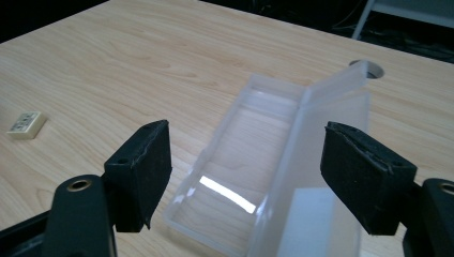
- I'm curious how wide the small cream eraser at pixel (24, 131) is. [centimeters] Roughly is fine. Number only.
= 4
